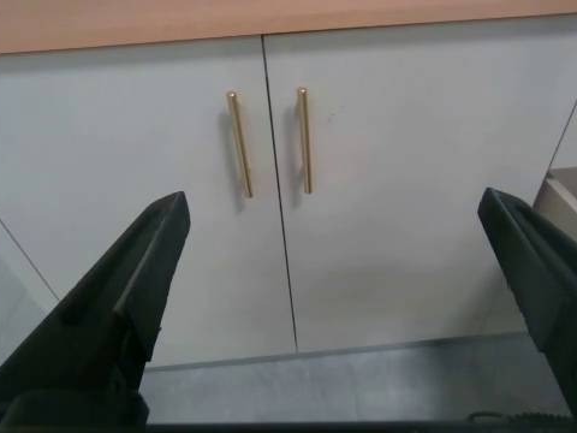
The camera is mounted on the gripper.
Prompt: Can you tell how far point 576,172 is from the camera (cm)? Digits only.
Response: 69.9

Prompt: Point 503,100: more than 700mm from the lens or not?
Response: no

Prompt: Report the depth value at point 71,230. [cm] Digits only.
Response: 57.6

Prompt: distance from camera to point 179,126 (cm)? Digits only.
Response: 48.8

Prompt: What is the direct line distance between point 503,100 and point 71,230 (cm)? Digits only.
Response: 61.8

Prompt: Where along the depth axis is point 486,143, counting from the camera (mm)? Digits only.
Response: 535

